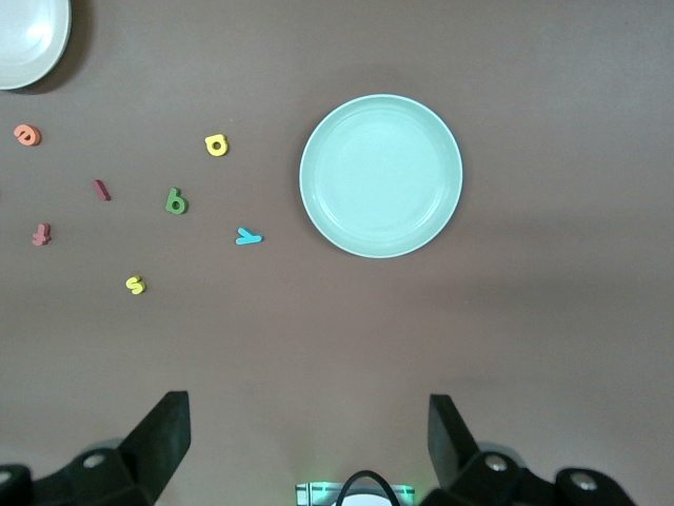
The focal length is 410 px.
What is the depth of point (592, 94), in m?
0.484
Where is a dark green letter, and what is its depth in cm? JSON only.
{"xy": [177, 200], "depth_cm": 53.7}
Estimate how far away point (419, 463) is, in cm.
65.5
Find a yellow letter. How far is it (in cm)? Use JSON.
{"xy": [215, 144], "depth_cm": 51.9}
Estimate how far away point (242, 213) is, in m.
0.545
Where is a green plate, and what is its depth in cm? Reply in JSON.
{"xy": [379, 176], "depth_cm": 51.9}
